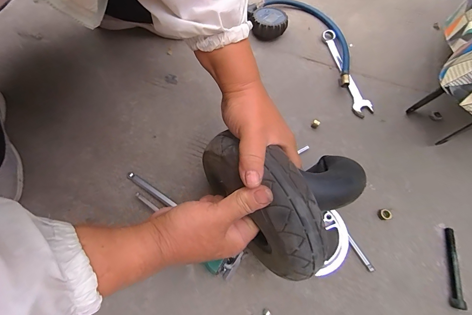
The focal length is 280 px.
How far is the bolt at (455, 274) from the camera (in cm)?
36.8
